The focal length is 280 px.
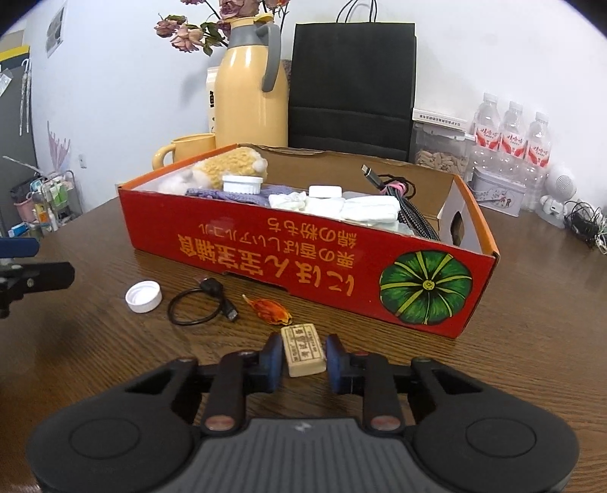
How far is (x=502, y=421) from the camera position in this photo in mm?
47

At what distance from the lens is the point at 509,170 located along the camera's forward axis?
0.440m

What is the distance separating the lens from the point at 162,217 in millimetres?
219

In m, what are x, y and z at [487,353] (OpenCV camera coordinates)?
(0.132, 0.057, 0.166)

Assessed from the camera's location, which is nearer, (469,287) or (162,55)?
(469,287)

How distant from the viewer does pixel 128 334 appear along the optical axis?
173 mm

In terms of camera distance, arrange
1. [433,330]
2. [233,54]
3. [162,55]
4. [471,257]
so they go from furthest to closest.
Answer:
[162,55] → [233,54] → [433,330] → [471,257]

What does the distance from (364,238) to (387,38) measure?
472 millimetres

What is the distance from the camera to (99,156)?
103.3 centimetres

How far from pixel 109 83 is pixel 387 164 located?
48.84 inches

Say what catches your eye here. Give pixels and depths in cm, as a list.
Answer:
- red box [311,261]: 18.7 cm
- bench [531,303]: 21.2 cm
- tan eraser [303,350]: 14.7 cm

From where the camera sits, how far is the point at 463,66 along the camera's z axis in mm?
407

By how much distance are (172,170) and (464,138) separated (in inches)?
18.02

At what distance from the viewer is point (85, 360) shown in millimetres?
148

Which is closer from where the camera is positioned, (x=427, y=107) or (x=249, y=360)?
(x=249, y=360)

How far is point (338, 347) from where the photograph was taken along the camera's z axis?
0.113 meters

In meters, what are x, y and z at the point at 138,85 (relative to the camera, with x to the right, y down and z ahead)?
(-0.621, -0.705, 0.743)

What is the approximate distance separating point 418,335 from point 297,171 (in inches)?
11.74
